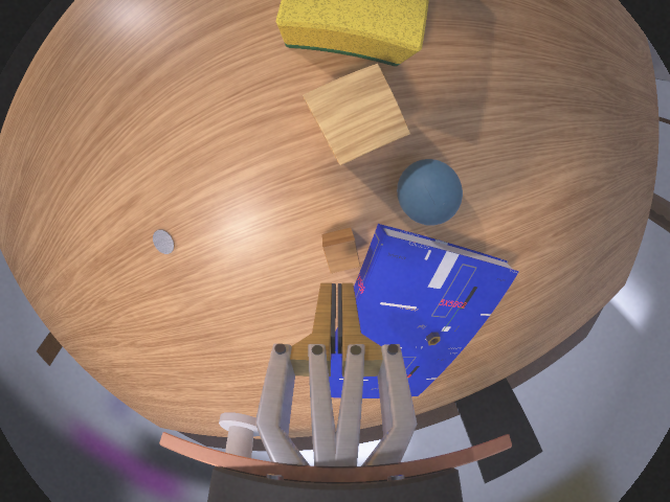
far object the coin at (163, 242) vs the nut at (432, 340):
nut
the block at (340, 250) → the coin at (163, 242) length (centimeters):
14.7
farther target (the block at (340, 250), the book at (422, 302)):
book
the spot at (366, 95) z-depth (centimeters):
9.4
